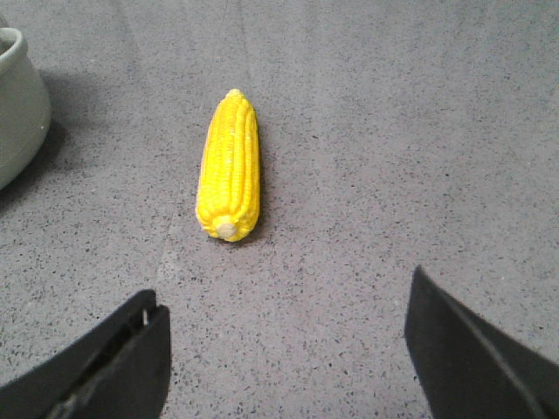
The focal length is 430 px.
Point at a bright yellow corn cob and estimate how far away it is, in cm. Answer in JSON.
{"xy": [228, 202], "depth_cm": 31.3}
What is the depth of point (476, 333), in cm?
8.5
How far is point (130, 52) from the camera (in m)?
0.560
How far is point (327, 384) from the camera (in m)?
0.267
